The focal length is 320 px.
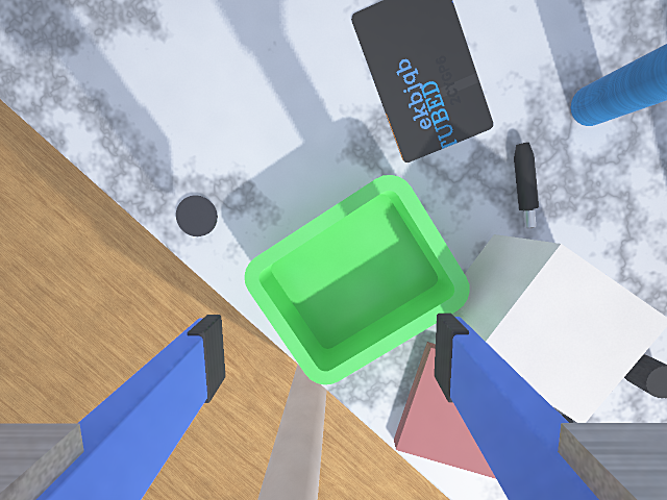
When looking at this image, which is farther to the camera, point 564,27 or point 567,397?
point 564,27

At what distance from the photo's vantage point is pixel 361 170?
184 mm

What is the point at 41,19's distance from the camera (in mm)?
179

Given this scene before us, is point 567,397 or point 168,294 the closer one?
point 567,397

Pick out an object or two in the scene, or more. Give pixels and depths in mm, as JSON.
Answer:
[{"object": "plug", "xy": [526, 182], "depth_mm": 173}, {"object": "block", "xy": [558, 321], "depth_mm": 133}, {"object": "tray", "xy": [357, 280], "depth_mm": 188}, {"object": "coin", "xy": [196, 216], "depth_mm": 187}, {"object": "cap", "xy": [649, 376], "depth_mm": 177}, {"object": "card", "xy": [422, 74], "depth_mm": 176}]

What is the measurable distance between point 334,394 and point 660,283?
8.08 inches

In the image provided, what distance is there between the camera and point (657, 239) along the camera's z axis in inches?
7.23

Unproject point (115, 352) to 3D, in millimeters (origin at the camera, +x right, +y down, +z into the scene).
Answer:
(-685, 322, 994)

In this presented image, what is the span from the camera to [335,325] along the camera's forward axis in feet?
0.629

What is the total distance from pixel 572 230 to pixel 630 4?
0.123 m

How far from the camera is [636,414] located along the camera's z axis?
0.644ft

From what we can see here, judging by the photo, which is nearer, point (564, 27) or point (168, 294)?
point (564, 27)

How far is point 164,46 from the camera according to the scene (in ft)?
0.586

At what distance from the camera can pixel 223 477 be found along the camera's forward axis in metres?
1.035

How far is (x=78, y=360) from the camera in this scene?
100.1 centimetres

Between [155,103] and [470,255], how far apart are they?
20.3 centimetres

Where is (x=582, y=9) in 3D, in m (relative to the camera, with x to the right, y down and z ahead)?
(0.134, -0.129, 0.171)

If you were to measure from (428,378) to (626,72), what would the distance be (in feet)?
0.586
